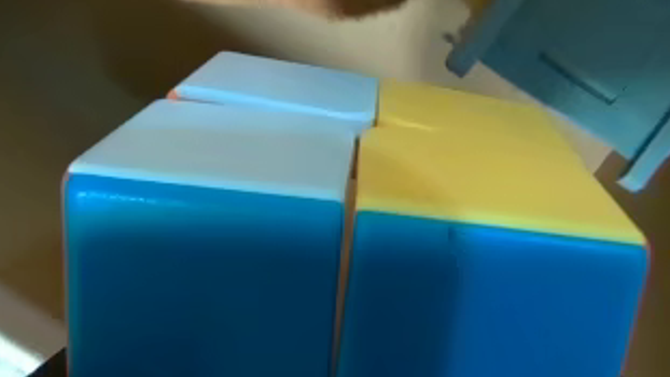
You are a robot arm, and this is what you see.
Estimate the distance between the camera and the spot at [350, 285]. Answer in centimetres. Answer: Maybe 6.1 cm.
Under 46 cm from the camera, the spot at [143, 9]? Answer: Yep
What's farther from the viewpoint: the spot at [259, 175] or the spot at [158, 89]? Answer: The spot at [158, 89].
The spot at [5, 268] vs the spot at [343, 39], which is nearer the lens? Answer: Pretty sure it's the spot at [5, 268].
what is distance of the spot at [447, 37] to the camera
Answer in centimetres. Answer: Roughly 19.0 cm.
What is the direct line distance between the spot at [143, 9] and the spot at [5, 268]? Answer in centimetres. Answer: Roughly 8.7 cm in a straight line.
